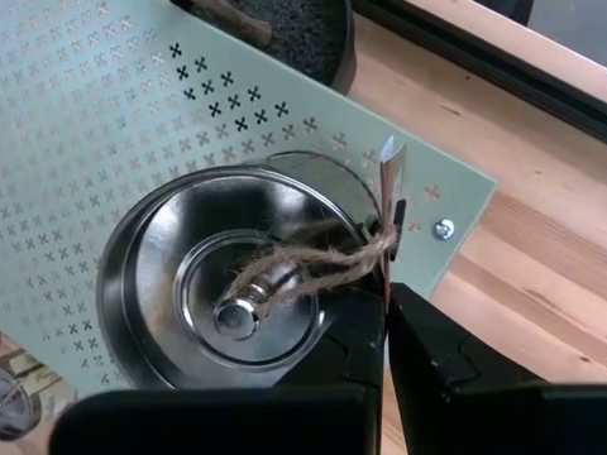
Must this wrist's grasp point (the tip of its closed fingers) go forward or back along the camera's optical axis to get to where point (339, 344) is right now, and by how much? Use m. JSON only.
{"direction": "back", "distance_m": 0.037}

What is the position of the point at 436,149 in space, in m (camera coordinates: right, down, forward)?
(0.059, -0.035, 0.177)

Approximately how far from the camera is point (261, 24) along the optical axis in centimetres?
25.5

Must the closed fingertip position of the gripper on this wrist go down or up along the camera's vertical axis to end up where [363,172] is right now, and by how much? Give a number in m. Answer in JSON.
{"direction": "up", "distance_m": 0.045}

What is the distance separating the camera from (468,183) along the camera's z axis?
177mm

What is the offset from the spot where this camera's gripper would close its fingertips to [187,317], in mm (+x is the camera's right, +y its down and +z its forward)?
(-59, 10, 29)

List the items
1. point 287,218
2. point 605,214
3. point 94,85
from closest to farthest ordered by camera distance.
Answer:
point 287,218 < point 94,85 < point 605,214

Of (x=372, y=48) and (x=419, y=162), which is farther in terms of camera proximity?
(x=372, y=48)

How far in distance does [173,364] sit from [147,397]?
0.371ft

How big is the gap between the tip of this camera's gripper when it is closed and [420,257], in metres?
0.086

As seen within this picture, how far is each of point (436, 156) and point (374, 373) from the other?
0.455ft

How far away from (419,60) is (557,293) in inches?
8.28

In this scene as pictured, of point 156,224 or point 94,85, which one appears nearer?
point 156,224

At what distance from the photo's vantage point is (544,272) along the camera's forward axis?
29.9 cm

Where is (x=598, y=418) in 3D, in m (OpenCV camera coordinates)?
(0.026, 0.017, 0.033)

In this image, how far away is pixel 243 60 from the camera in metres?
0.200

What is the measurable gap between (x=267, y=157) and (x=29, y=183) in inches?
6.13

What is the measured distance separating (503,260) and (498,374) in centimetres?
28.2

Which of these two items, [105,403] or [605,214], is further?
[605,214]

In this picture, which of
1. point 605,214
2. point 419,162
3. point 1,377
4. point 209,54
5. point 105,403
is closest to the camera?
point 105,403

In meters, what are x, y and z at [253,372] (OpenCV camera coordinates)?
(-0.015, 0.045, 0.129)

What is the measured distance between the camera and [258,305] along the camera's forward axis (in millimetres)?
114

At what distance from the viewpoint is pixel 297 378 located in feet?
0.197

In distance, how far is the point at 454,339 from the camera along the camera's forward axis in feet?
0.228

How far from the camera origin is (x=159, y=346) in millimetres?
142

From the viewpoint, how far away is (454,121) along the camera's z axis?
30.7 centimetres

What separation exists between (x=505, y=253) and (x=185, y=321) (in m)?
0.260
